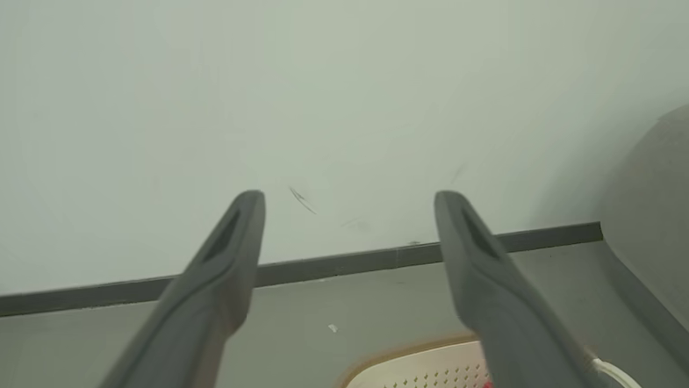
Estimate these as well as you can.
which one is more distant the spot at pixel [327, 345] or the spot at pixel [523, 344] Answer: the spot at pixel [327, 345]
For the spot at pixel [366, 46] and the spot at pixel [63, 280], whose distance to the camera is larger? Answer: the spot at pixel [63, 280]
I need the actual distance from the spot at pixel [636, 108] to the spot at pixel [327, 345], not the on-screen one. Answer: 59.9 cm
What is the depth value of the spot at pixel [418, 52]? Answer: 55.7 cm
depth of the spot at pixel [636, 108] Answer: 64.1 cm
